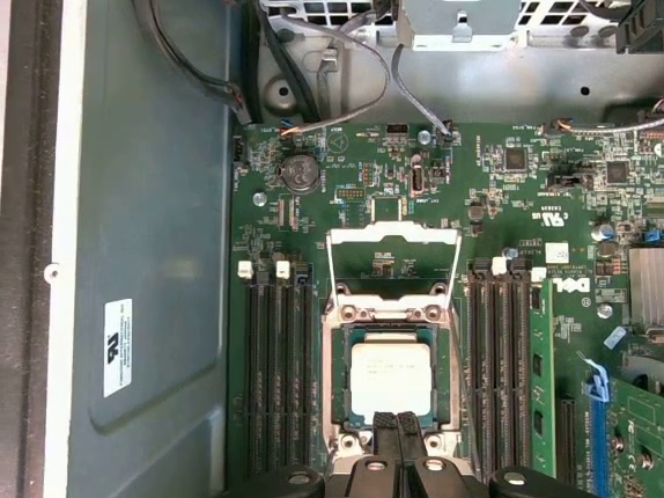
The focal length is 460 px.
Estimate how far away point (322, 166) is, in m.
0.26
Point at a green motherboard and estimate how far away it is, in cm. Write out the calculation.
Position in the image: (597, 263)
Edges: (483, 474), (485, 124)
Size in pixels = sqrt((485 - 483)^2 + (474 - 124)^2) = 350 px
Real size ≈ 19.5 cm
Depth = focal length * real size / size in pixels = 460 * 19.5 / 350 = 25.6 cm
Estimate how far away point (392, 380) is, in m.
0.25
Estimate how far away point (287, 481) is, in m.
0.10
